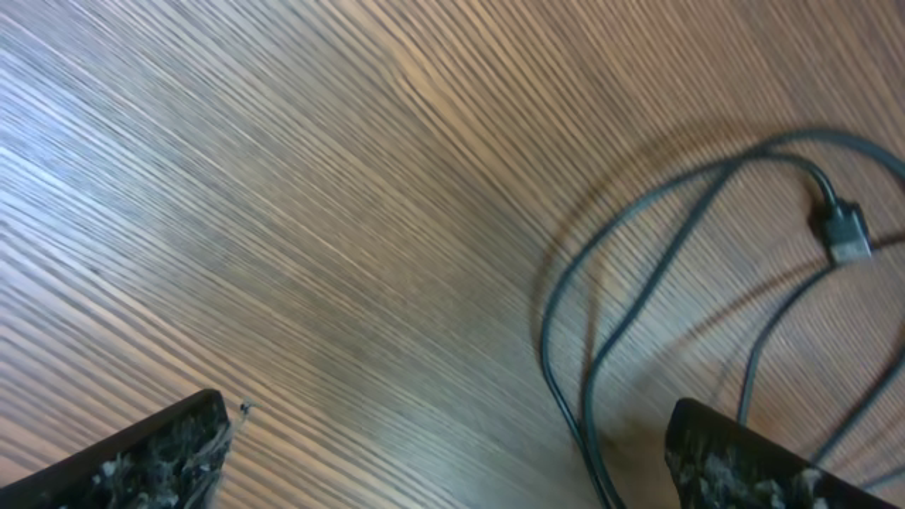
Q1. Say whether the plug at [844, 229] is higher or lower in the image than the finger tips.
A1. higher

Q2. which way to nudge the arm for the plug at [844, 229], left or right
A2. right

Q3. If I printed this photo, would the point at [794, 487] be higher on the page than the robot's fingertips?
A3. no

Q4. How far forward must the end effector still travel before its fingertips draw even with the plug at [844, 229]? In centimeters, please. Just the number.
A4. 10

